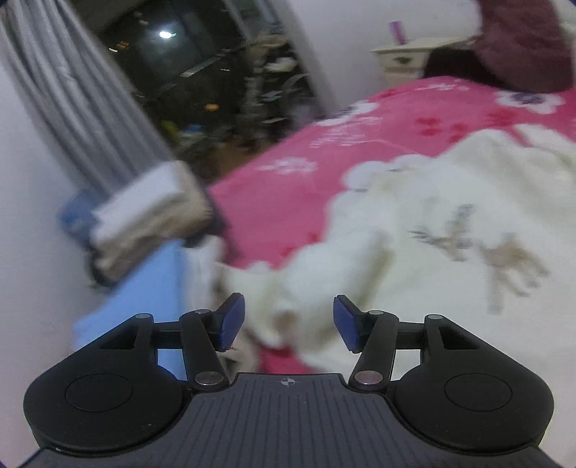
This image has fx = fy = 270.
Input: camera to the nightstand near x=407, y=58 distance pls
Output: roughly 1.17 m
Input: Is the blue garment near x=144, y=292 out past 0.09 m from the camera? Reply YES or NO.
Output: YES
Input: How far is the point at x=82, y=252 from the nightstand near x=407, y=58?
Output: roughly 2.12 m
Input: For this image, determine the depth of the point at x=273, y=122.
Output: roughly 2.15 m
